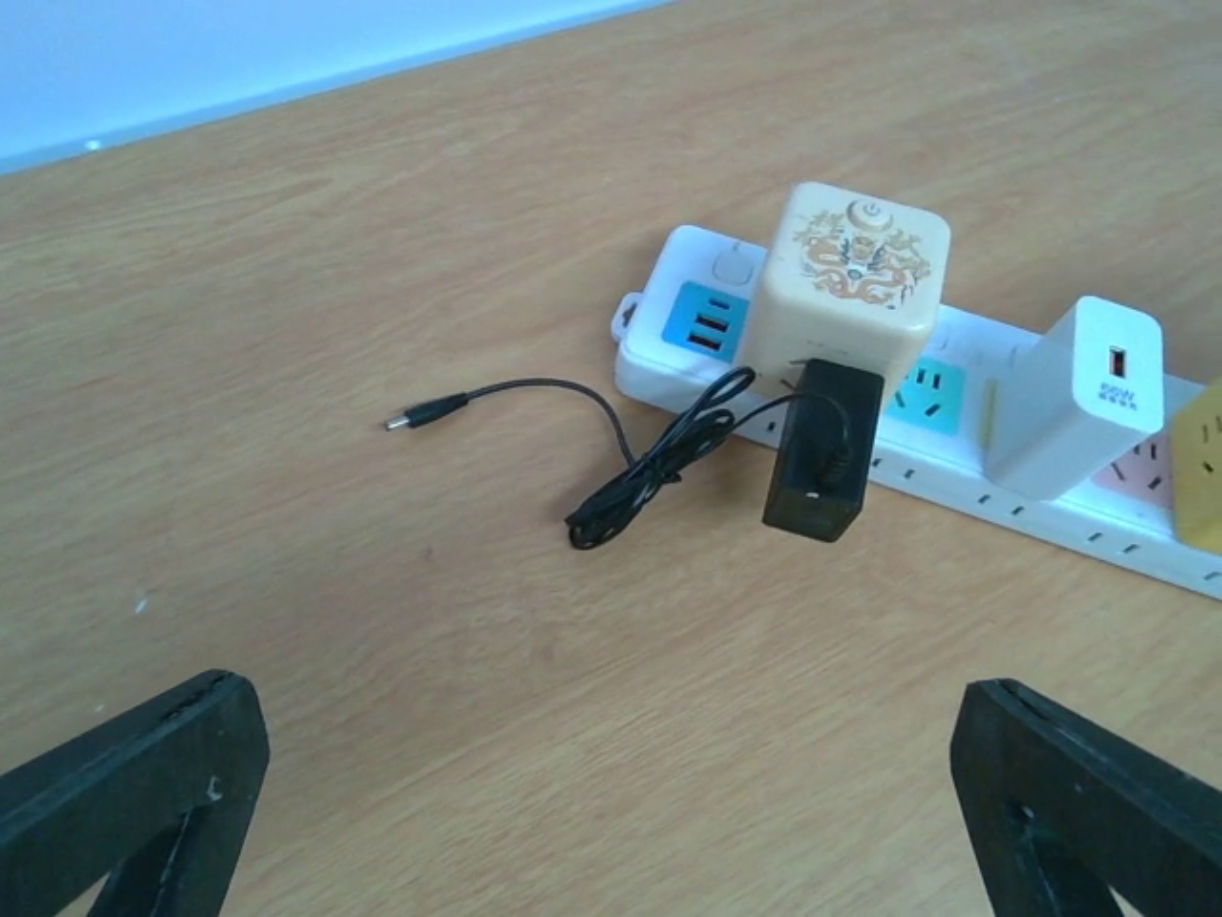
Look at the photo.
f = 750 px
- If a vertical crop line were drawn between the cream cube adapter at column 854, row 268 and the white charger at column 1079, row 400, which side, right or left, should you keep to retain the cream cube adapter at column 854, row 268?
Options: right | left
- left
- Between the white charger and the small black adapter at column 816, row 491, which has the larger pixel column number, counting from the image's left edge: the small black adapter at column 816, row 491 or the white charger?
Options: the white charger | the small black adapter
- the white charger
